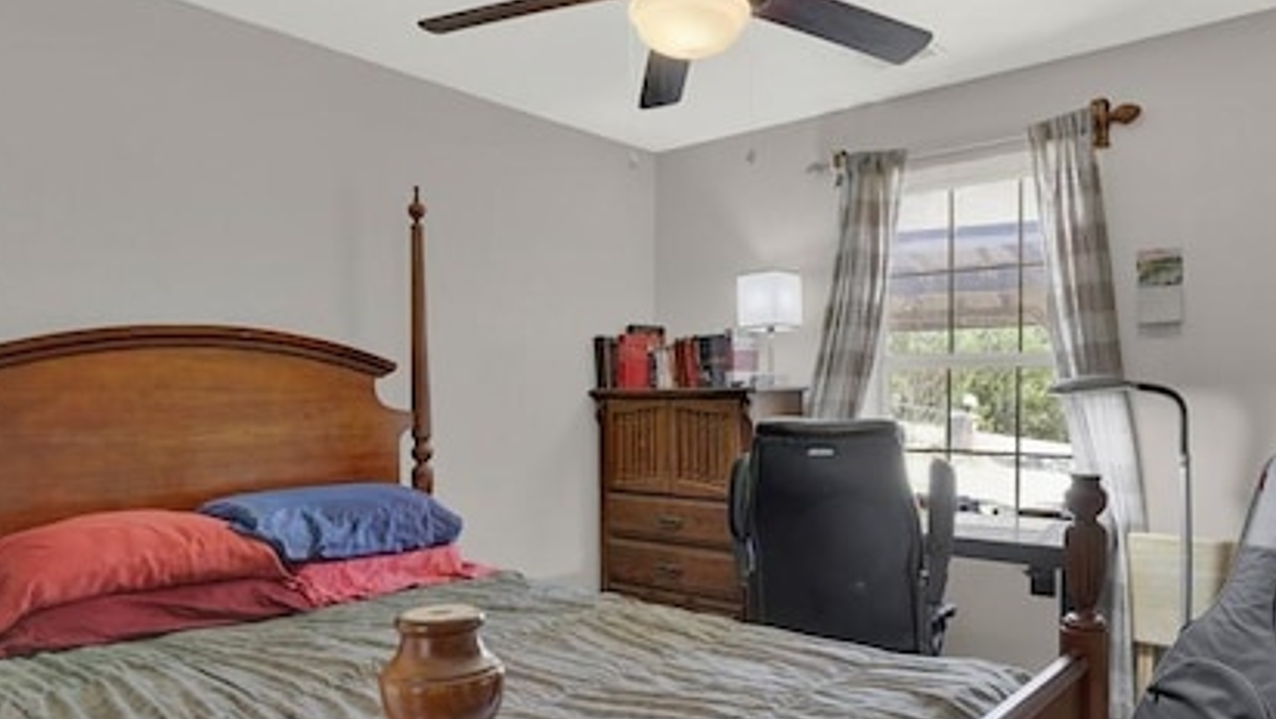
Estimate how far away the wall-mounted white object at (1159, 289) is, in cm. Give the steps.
Edges: (1159, 247), (1162, 330)
Actual size ≈ 29.9 cm
Size in pixels = sqrt((1162 - 1159)^2 + (330 - 247)^2) = 83 px
Focal length ≈ 900 px
Distance from the camera = focal length * actual size / size in pixels = 900 * 29.9 / 83 = 324.2 cm
